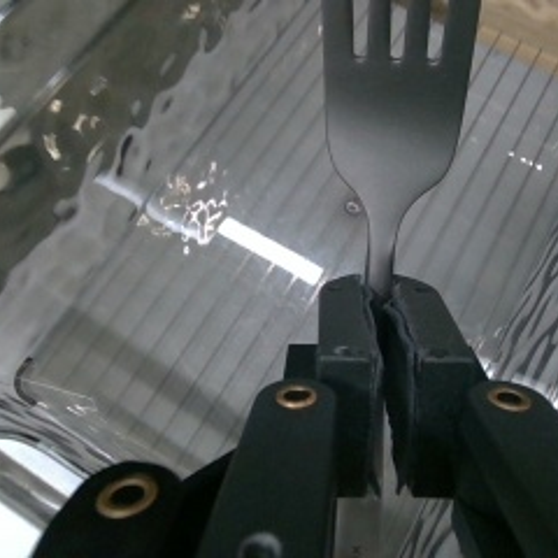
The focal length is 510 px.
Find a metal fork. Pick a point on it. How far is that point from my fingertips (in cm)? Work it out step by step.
Where the fingertips would meet: at (362, 308), depth ≈ 11.2 cm
Metal fork: at (396, 98), depth ≈ 9.3 cm
Ahead = object depth - fingertip depth = 9.3 - 11.2 = -1.9 cm
Right of the fingertips ≈ 0.5 cm
Down from the fingertips ≈ -4.0 cm
Total distance = sqrt(ahead^2 + right^2 + down^2) = sqrt((-1.9)^2 + 0.5^2 + (-4.0)^2) = 4.5 cm
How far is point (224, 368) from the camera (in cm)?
18.6
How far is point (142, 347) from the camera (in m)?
0.188
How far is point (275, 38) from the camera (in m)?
0.234
